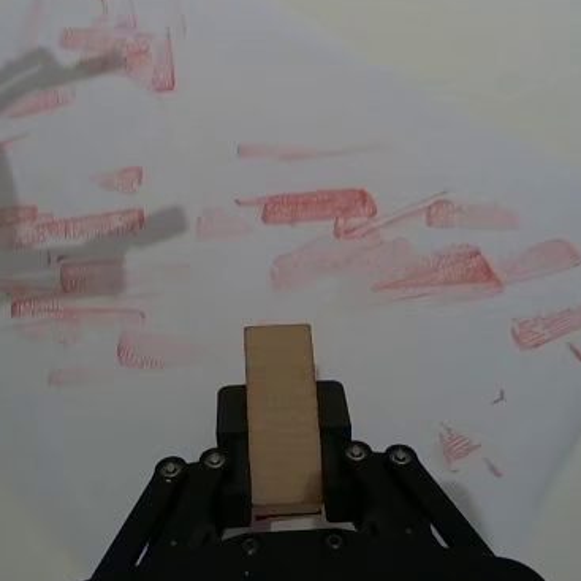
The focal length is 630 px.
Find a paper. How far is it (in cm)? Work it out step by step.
Position in the image: (53, 241)
Edge pixels: (50, 521), (330, 43)
Apparent span = sqrt((330 - 50)**2 + (521 - 43)**2) = 554 px
Real span ~ 20.5 cm
Distance from the camera = focal length * real span / apparent span = 630 * 20.5 / 554 = 23.3 cm
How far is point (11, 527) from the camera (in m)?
0.194
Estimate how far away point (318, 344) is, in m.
0.205
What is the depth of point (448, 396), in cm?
19.4
